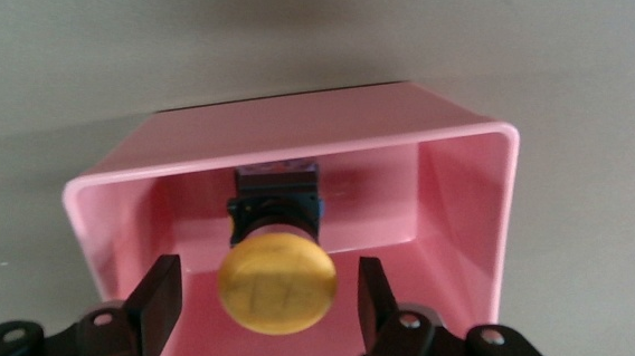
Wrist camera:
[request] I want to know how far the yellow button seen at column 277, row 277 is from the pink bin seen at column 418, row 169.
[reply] About 4.3in
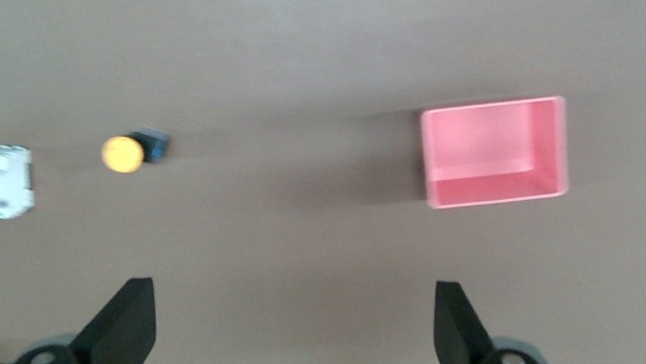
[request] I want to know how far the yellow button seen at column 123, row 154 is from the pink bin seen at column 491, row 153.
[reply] About 16.5in
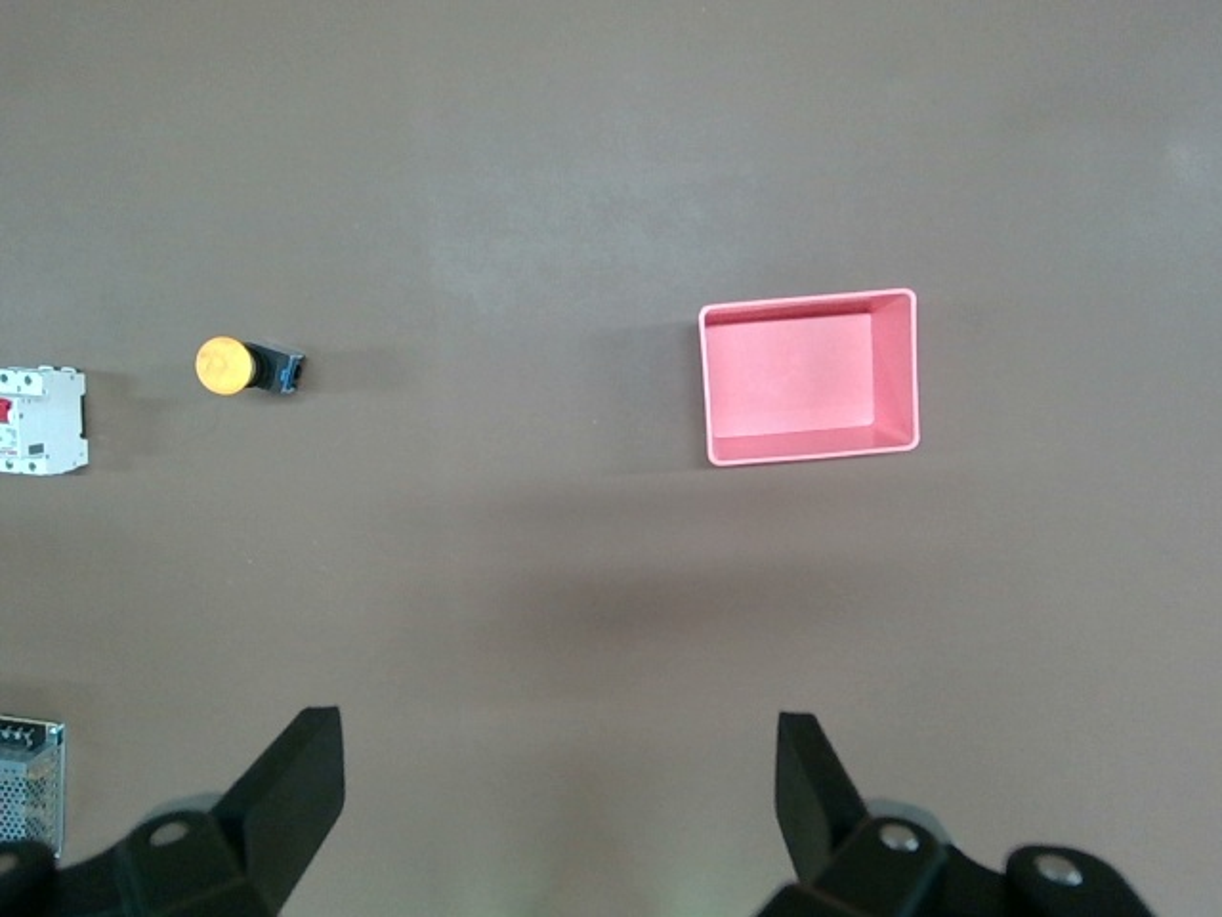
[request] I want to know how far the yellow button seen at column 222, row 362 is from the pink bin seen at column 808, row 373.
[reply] About 16.4in
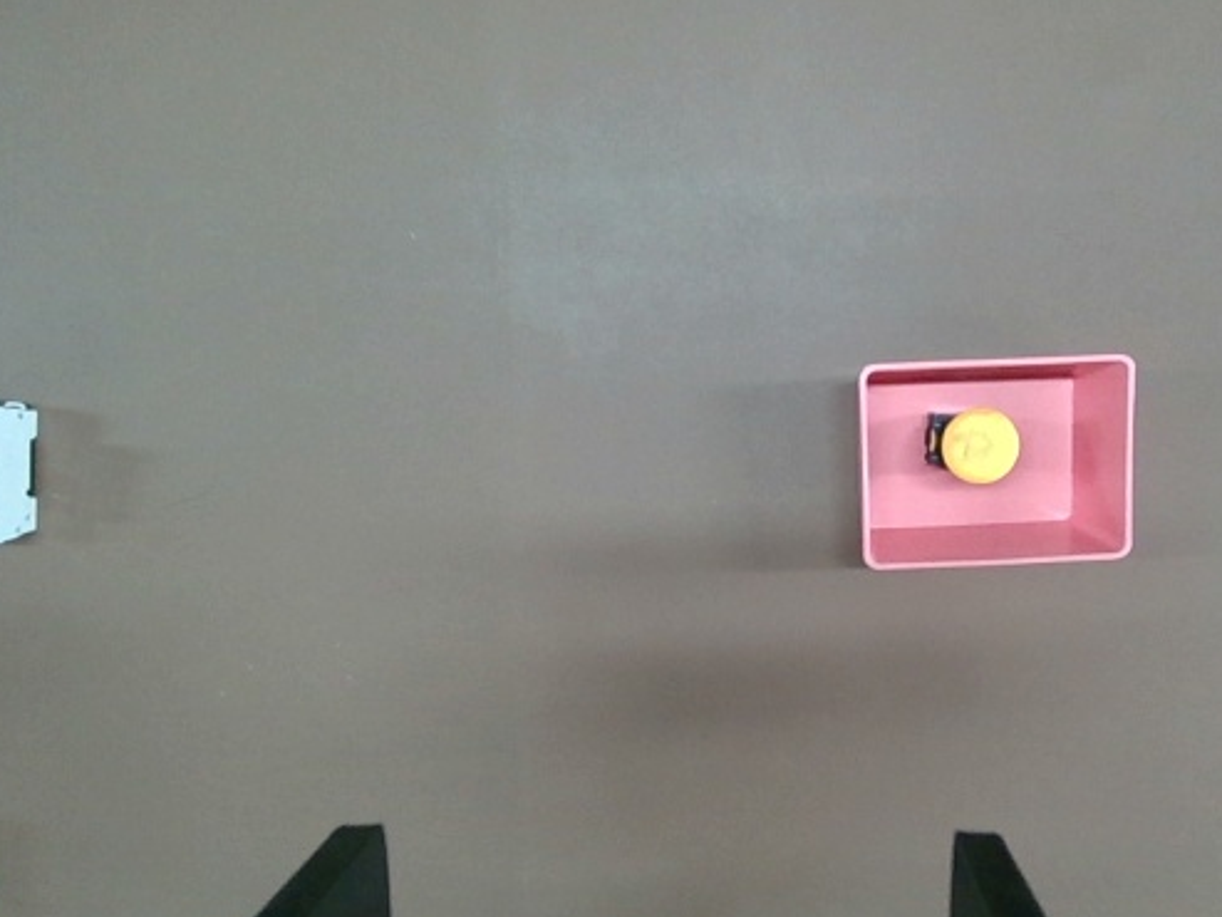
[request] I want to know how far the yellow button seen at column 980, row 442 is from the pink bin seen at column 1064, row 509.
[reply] About 4.7in
